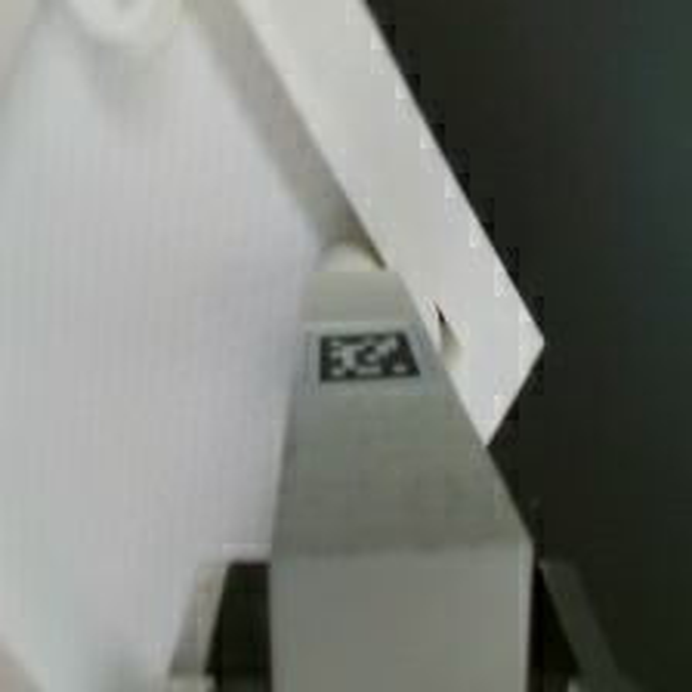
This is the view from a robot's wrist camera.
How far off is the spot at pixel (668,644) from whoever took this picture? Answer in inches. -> 8.5in, roughly.
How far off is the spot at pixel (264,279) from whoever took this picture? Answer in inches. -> 7.3in, roughly.
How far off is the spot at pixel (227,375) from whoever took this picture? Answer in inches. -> 7.5in, roughly.
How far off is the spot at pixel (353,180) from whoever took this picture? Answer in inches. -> 6.2in, roughly.
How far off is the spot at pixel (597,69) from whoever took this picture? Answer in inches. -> 7.2in, roughly.
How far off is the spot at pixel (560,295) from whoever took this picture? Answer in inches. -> 7.6in, roughly.
